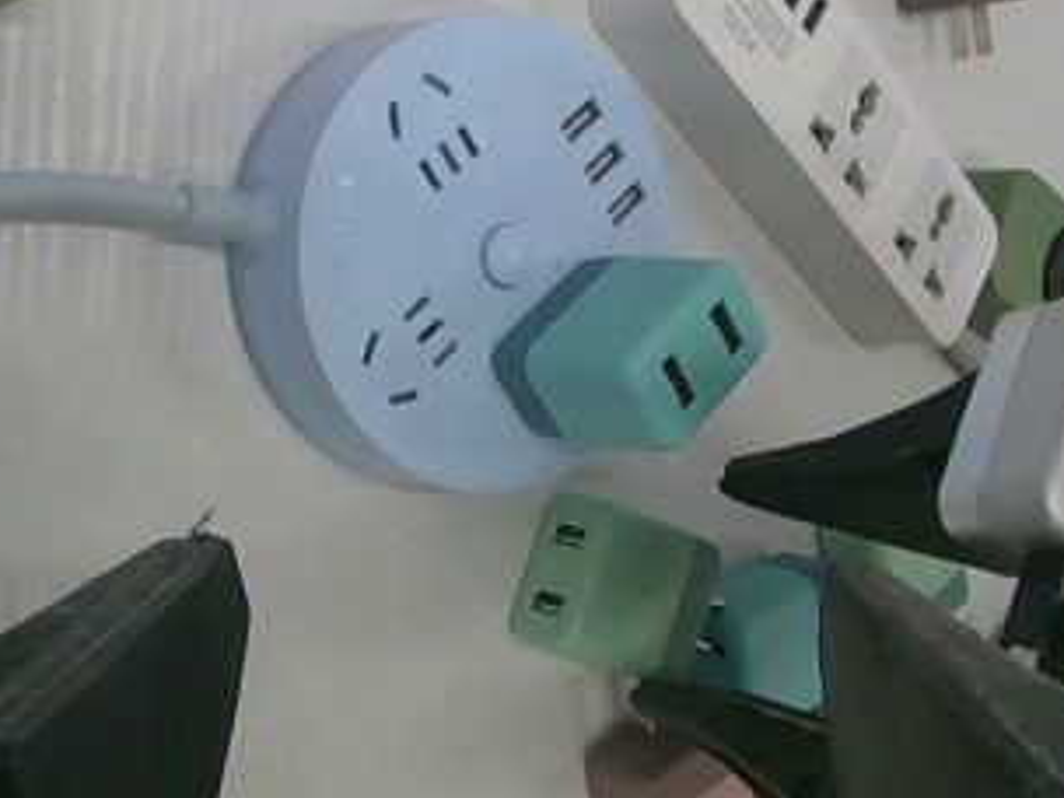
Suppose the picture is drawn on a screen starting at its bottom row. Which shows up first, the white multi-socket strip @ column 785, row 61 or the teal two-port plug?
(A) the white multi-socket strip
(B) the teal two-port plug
B
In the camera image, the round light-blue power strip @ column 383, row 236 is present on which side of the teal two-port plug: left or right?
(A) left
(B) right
A
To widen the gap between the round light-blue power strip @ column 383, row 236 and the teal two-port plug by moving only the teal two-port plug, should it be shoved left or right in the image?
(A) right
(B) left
A
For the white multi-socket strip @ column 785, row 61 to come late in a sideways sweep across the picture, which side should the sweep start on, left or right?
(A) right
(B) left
B
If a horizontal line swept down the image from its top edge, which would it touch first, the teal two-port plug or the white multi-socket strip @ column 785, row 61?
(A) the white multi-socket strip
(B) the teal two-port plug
A
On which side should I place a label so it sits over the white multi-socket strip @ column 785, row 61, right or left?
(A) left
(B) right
B
